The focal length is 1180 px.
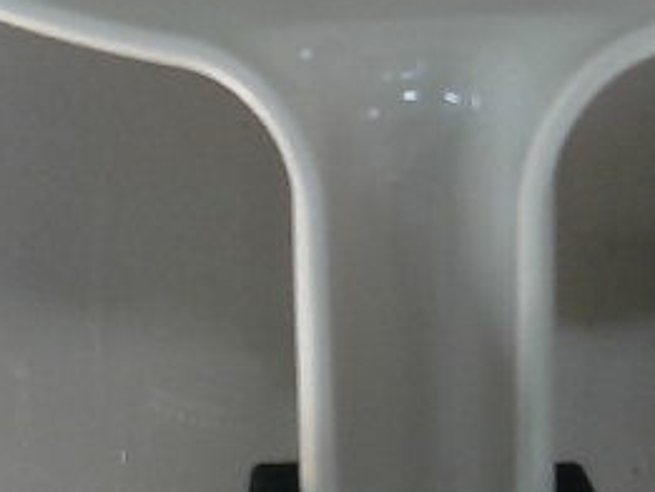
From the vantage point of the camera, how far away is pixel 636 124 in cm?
19.5

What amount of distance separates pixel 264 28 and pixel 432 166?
28 millimetres

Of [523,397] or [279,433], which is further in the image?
[279,433]

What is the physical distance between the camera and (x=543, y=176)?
0.139 metres

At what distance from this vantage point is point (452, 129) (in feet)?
0.477

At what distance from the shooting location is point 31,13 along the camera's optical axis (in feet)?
0.488

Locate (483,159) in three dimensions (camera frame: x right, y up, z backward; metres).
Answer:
(0.019, 0.011, -0.144)

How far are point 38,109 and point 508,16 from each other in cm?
9.1

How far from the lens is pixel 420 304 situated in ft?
0.477

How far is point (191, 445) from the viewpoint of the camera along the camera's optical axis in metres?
0.216

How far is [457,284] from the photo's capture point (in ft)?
0.473

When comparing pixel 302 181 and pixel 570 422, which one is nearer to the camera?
pixel 302 181

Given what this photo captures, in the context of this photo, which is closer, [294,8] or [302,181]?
[302,181]

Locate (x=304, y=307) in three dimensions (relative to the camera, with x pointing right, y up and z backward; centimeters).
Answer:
(-0.3, -0.7, -14.3)

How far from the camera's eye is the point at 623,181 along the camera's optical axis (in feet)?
0.646

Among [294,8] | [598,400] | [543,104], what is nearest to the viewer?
[543,104]

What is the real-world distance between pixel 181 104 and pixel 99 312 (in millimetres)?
41

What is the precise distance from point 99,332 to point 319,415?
0.266 feet

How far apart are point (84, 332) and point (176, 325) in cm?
1.7

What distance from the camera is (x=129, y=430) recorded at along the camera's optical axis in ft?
0.710

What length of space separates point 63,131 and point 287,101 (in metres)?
0.074

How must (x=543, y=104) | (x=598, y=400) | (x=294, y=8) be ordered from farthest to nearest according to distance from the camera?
(x=598, y=400), (x=294, y=8), (x=543, y=104)

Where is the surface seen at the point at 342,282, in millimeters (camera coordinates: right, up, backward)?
(2, -4, -144)
